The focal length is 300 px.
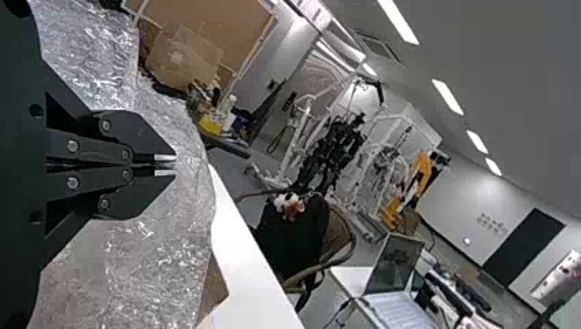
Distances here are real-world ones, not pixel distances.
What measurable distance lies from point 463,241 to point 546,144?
457.9 centimetres

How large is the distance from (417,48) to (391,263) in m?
4.15

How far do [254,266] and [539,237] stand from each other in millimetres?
9588

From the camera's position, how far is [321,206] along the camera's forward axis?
1.34 metres

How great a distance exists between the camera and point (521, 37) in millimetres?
2772

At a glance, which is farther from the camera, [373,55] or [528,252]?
[528,252]

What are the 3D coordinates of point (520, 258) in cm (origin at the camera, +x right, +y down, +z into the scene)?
(586.6, 248.7, 769.5)

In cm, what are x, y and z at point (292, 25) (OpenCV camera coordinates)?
(-4.5, -236.9, 509.5)

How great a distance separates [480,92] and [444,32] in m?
1.37

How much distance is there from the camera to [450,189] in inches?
336.54

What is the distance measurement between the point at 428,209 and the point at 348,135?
676.5 cm

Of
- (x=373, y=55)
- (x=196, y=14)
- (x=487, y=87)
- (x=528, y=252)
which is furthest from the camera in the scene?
(x=528, y=252)

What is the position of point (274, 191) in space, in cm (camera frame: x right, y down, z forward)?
(-10.8, 14.9, 158.2)

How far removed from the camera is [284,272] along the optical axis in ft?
4.48

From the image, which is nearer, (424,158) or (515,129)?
(515,129)

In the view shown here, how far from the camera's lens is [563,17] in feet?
7.51

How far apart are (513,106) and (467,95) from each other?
767mm

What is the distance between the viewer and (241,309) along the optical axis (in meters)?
0.46

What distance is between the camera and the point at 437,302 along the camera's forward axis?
112.6 centimetres

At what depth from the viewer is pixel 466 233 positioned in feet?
27.18

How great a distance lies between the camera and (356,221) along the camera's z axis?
4.57 m

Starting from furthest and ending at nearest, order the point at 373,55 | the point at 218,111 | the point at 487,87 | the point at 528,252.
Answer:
the point at 528,252
the point at 373,55
the point at 487,87
the point at 218,111

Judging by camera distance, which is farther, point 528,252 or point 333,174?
point 528,252
